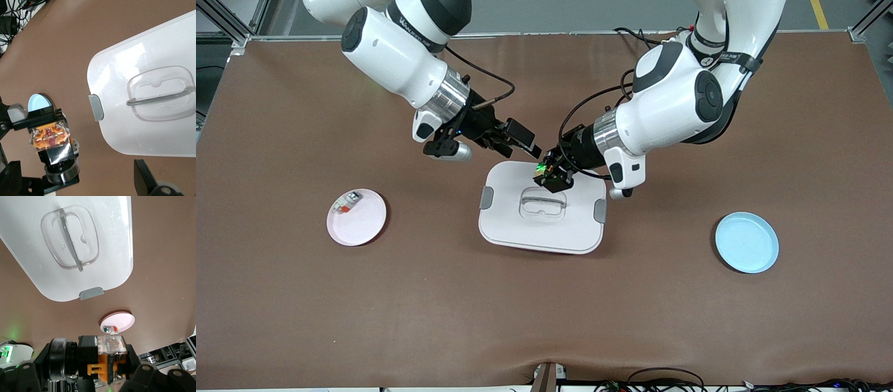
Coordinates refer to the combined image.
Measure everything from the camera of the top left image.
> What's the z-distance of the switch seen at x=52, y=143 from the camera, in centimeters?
24.3 centimeters
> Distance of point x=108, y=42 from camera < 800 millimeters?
Yes
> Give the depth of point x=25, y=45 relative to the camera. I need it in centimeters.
83.3 centimeters
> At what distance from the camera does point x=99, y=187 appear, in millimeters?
733 millimeters
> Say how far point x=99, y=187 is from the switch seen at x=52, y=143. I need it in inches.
22.4 inches
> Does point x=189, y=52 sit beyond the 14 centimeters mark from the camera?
Yes
